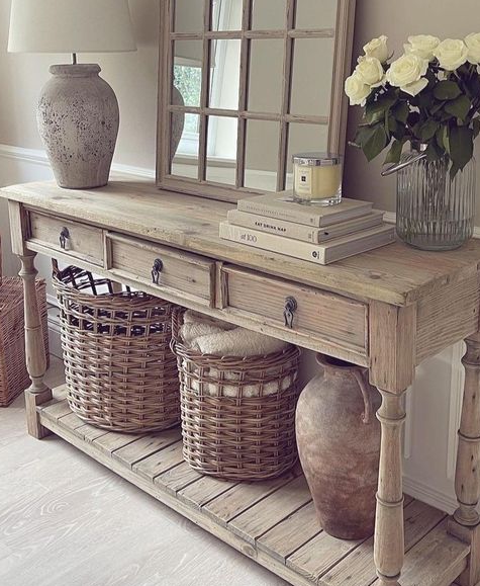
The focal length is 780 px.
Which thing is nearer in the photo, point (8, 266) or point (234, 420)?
point (234, 420)

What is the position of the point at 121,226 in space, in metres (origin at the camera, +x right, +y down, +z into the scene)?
(-0.30, -0.17, 1.99)

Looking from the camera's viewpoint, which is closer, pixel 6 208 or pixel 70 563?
pixel 70 563

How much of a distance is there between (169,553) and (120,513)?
0.23 metres

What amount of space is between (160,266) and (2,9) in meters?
1.76

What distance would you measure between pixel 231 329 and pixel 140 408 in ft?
1.57

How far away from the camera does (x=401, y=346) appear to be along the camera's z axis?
1.51 meters

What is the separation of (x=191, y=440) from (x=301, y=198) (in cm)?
85

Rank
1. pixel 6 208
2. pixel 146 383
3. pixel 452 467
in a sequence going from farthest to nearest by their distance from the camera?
1. pixel 6 208
2. pixel 146 383
3. pixel 452 467

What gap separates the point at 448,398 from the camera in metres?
1.99

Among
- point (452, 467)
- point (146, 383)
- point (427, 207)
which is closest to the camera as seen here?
point (427, 207)

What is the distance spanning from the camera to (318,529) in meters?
1.98

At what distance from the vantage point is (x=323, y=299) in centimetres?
160

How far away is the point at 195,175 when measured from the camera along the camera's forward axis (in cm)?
229

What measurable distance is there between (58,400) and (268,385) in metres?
0.92

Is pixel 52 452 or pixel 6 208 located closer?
pixel 52 452

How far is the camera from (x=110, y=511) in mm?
2268

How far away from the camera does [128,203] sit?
2154 millimetres

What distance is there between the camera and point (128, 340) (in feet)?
7.73

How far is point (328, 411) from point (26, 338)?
119cm

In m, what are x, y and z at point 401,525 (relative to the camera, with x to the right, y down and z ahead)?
(0.34, 0.49, 1.68)

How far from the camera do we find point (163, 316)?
2.33 meters

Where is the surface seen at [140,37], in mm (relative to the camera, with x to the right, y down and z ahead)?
(-326, -836, 2520)
